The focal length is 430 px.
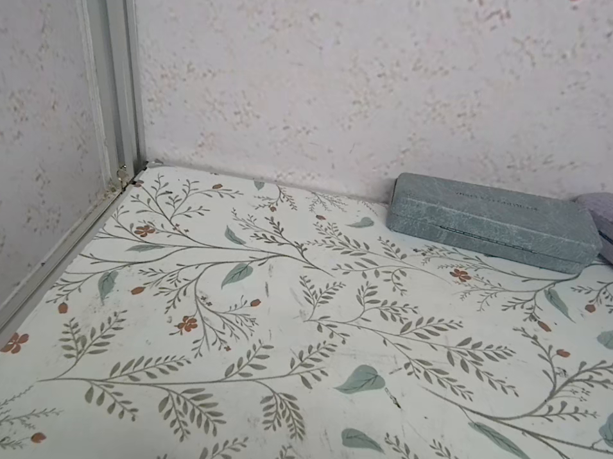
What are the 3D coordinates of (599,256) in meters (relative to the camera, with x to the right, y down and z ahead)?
(0.251, 0.026, 0.407)

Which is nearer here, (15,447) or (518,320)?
(15,447)

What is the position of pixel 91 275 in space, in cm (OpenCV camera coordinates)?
(-15.4, 3.1, 29.0)

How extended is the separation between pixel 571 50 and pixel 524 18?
4.6cm

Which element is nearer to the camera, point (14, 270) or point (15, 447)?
point (15, 447)

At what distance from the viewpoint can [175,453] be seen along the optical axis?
200 millimetres

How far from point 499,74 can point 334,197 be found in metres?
0.16

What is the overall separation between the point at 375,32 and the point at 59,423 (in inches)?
14.11

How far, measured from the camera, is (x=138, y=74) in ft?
1.40

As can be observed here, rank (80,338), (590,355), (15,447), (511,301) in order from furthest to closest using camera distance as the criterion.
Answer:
(511,301), (590,355), (80,338), (15,447)

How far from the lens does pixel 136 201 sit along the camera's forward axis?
368 mm

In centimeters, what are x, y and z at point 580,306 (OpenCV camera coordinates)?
(20.4, 5.7, 34.7)

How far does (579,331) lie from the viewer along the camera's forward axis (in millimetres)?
323

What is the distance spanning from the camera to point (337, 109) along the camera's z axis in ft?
1.39

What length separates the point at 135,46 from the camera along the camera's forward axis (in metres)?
0.41

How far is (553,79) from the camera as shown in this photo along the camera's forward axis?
1.289 feet

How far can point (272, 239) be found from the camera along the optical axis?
0.36 metres

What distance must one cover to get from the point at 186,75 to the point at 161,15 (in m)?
0.05

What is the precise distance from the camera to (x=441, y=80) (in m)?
0.40

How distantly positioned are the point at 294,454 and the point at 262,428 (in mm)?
21

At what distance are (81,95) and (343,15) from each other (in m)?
0.24

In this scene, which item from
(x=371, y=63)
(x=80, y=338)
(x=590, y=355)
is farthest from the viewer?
(x=371, y=63)

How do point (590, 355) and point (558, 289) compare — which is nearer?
point (590, 355)
